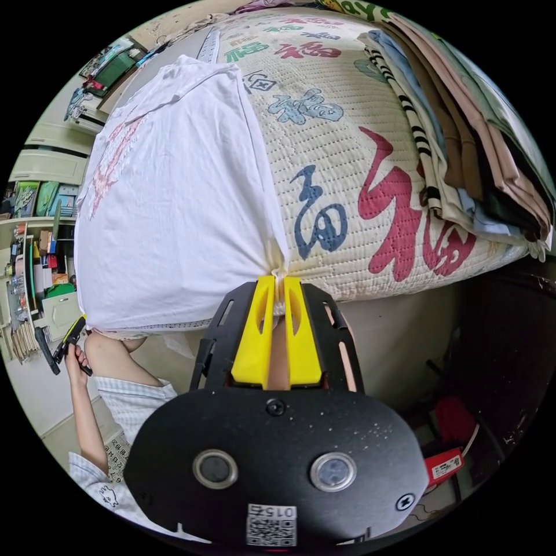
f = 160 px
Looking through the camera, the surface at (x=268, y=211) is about 6.6 inches away.
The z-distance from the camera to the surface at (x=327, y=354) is 2.6 inches.
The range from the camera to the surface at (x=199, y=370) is 2.4 inches.
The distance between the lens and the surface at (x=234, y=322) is 3.2 inches.
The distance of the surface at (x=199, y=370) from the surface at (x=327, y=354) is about 2.3 inches.
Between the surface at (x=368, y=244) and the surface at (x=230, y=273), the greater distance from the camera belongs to the surface at (x=230, y=273).
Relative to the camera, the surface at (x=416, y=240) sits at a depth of 6.2 inches.
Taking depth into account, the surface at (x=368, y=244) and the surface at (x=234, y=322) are 6.6 inches apart.
